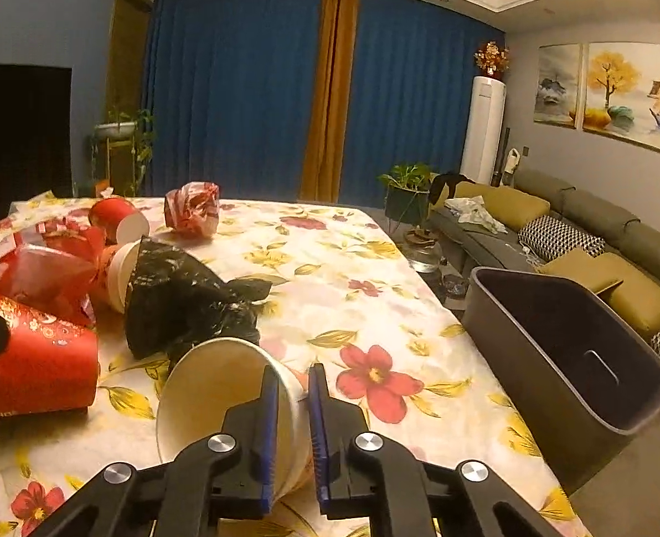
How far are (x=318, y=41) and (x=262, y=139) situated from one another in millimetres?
1119

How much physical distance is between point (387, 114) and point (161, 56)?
7.396ft

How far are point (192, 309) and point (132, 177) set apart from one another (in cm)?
225.1

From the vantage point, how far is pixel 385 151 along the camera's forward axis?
3199 mm

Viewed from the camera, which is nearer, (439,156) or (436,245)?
(436,245)

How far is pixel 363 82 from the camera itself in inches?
115.00

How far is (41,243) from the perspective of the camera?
0.514ft

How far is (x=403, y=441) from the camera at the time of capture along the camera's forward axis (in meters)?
0.20

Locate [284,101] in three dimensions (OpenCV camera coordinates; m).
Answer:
(-0.384, -1.566, 2.925)

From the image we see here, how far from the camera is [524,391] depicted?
22.6cm

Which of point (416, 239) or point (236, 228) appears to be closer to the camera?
point (236, 228)

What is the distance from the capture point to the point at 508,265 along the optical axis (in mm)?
1667

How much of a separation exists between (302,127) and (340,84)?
569 mm

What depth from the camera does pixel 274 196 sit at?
3257 millimetres

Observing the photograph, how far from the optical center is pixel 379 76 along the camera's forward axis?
2.90 meters

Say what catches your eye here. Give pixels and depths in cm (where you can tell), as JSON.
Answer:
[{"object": "paper cup", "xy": [228, 403]}, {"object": "tabletop", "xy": [350, 309], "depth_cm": 33.2}, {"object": "dark bin", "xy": [571, 352], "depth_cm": 37.2}, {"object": "black bag", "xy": [179, 303], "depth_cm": 23.1}]

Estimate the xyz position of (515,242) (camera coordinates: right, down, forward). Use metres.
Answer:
(1.284, -0.198, 2.123)

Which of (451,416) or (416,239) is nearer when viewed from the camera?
(451,416)
